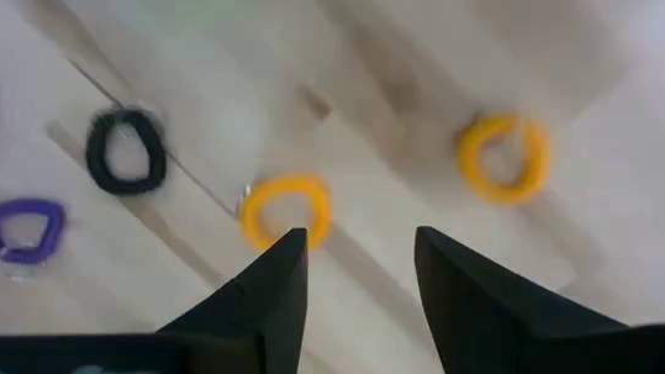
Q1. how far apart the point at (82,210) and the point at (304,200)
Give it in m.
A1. I'd say 0.137 m.

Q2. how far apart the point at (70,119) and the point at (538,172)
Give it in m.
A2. I'd say 0.269 m.

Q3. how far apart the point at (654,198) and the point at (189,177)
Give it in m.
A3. I'd say 0.267 m.

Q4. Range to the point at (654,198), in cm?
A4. Close to 22.5 cm.

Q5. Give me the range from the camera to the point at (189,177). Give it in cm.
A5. 23.6 cm or so.

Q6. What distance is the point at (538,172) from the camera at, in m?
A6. Somewhere near 0.223 m.

